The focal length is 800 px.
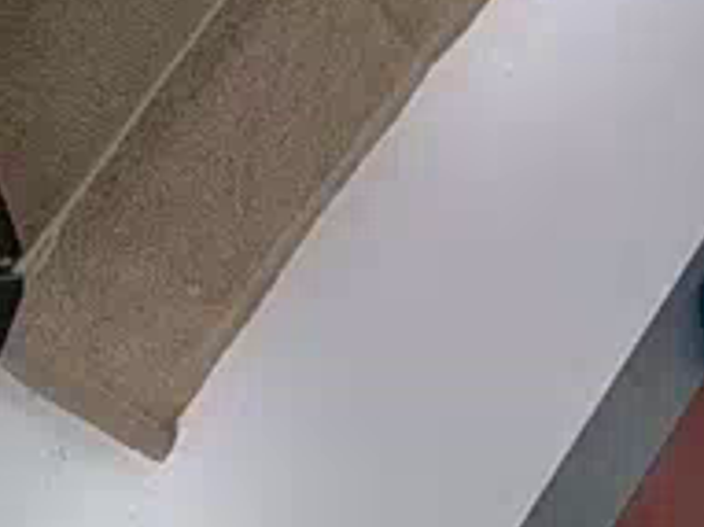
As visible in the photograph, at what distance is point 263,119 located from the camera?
11.41 inches

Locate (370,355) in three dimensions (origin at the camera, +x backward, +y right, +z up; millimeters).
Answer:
(-357, 7, -41)

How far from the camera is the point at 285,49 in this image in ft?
0.949

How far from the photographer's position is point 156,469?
1.004 ft

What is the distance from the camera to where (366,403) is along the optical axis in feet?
1.188

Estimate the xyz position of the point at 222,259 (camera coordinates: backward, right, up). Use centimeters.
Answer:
(-29.3, -4.8, 0.1)

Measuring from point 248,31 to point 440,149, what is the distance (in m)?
0.111

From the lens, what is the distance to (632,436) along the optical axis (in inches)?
77.62

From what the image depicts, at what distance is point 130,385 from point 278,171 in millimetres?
95

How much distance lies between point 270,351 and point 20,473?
10.6 cm

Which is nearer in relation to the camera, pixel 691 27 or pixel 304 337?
pixel 304 337

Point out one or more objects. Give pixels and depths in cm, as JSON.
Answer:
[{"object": "towel", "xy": [178, 178], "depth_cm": 27.6}]

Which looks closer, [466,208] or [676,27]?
[466,208]

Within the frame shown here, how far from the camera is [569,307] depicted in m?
0.429

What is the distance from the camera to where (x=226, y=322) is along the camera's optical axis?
30.1 centimetres

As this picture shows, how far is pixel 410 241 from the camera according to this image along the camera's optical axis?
0.357 m

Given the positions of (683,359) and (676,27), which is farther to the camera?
(683,359)

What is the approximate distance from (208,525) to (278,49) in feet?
0.629
